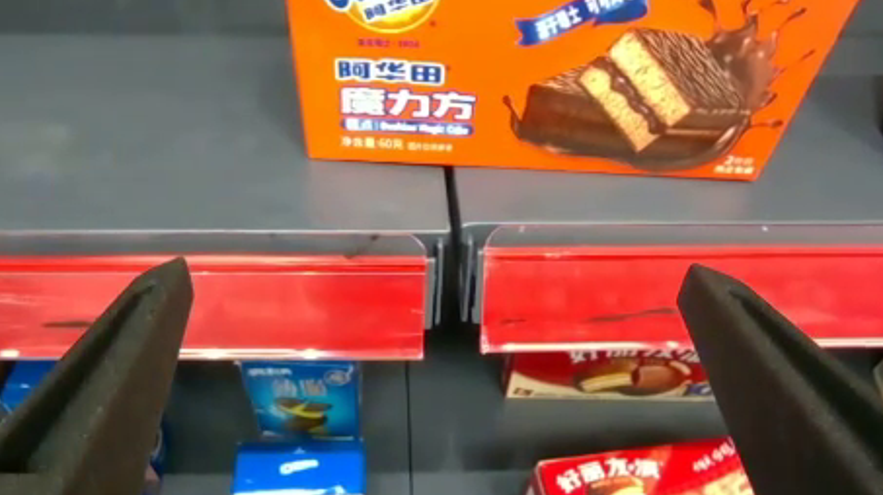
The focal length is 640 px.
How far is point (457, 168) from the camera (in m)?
0.25
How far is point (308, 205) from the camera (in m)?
0.24
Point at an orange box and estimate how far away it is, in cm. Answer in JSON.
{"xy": [556, 59], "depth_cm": 20.9}
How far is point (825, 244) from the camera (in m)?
0.23
